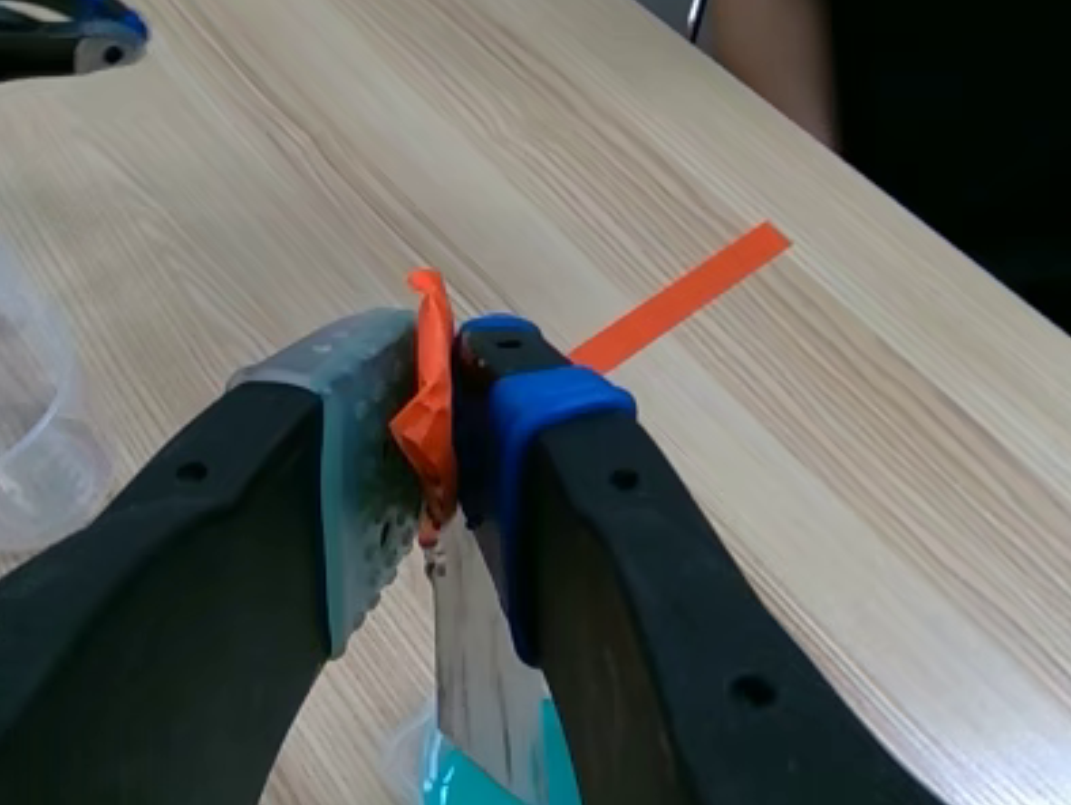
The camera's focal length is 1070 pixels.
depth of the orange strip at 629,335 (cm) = 52.3
